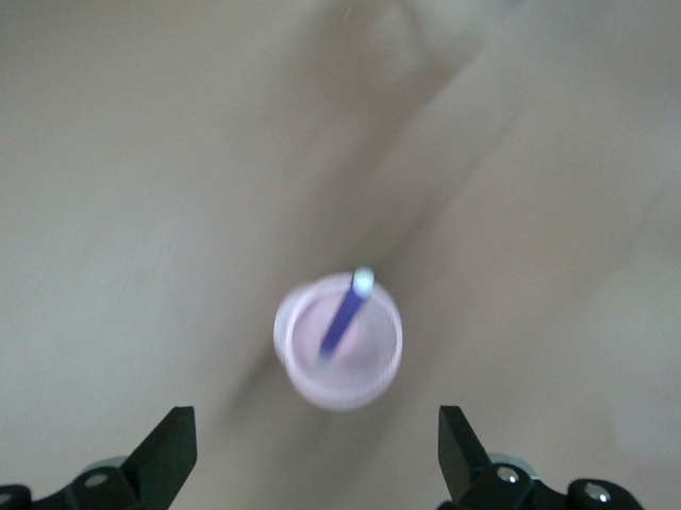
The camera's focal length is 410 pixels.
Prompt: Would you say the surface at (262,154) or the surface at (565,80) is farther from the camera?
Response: surface at (565,80)

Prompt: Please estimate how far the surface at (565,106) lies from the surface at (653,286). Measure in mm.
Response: 240

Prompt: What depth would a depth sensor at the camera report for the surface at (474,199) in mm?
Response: 435

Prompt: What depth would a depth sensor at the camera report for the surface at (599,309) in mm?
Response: 466

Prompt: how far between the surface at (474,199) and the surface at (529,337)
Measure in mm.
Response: 160

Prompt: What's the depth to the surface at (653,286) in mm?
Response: 492

